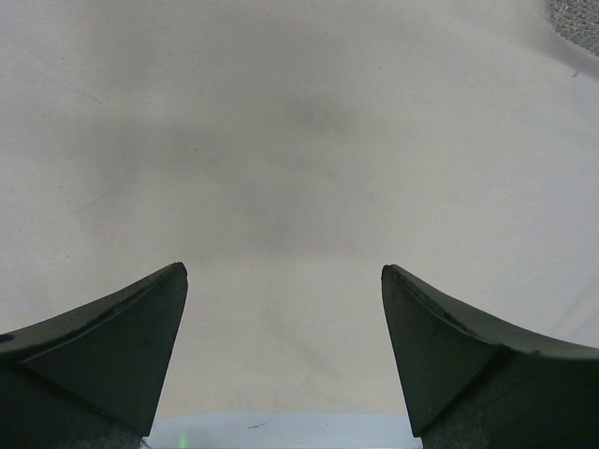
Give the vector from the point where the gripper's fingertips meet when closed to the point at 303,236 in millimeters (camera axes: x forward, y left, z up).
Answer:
(101, -9, 12)

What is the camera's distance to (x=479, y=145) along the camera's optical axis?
0.243m

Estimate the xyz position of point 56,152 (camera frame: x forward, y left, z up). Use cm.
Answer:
(19.3, 12.8, 4.0)

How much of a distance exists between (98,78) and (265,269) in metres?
0.150

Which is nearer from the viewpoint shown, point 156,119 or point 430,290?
point 430,290

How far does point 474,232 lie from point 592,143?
101mm

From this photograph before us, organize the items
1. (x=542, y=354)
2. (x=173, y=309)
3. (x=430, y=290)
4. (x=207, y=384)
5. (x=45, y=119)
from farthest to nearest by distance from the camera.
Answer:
1. (x=207, y=384)
2. (x=45, y=119)
3. (x=173, y=309)
4. (x=430, y=290)
5. (x=542, y=354)

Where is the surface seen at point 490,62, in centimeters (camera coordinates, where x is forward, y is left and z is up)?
(21.7, -11.5, 9.9)

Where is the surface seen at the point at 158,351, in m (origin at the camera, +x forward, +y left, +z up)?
(0.119, 0.045, -0.040)

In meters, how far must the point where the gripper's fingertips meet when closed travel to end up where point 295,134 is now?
0.098

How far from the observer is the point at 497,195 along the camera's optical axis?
10.49 inches

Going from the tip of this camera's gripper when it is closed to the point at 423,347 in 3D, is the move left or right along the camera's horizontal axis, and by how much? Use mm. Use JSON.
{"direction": "right", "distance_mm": 40}

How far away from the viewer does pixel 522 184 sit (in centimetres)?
26.6

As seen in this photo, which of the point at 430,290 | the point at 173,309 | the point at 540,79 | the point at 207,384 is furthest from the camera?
the point at 207,384

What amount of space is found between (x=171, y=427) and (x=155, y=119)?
27.0cm

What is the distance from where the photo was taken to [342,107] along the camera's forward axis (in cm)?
21.3

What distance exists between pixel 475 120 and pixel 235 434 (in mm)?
336

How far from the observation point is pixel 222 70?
19.1cm

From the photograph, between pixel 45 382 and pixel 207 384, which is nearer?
pixel 45 382

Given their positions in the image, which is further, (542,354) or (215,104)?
(215,104)

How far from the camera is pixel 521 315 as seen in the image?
1.117 ft

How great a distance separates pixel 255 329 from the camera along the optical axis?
28.3 centimetres

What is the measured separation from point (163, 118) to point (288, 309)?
16.0 cm

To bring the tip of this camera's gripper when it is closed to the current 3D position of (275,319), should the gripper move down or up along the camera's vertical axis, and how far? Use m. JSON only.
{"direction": "down", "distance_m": 0.052}

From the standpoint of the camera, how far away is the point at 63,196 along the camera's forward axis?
0.204 meters

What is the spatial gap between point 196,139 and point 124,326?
13.4cm

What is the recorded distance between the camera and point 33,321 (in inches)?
9.43
